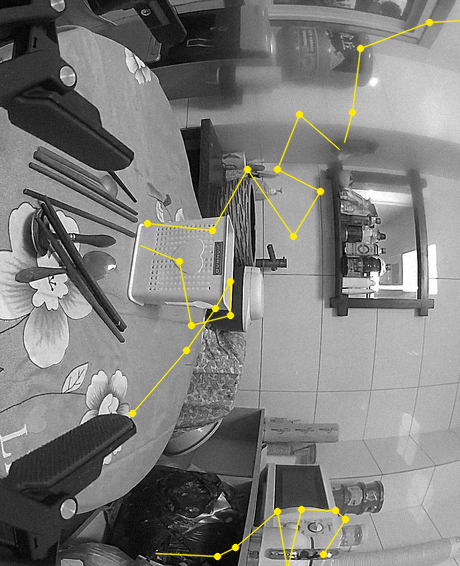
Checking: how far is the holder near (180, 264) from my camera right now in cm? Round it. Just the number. 46
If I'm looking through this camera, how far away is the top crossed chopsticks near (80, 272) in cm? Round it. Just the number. 33
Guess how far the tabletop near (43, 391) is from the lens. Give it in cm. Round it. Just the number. 25
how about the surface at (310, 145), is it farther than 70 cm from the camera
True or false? true
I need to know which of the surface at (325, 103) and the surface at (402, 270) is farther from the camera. surface at (402, 270)
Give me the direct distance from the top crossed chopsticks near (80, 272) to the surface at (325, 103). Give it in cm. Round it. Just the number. 121
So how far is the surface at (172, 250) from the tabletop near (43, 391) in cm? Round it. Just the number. 29
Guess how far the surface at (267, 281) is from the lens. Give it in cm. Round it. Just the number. 150
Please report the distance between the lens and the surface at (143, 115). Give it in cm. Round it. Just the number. 47
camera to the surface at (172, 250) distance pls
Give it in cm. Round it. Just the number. 47
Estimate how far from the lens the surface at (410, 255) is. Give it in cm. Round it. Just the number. 140
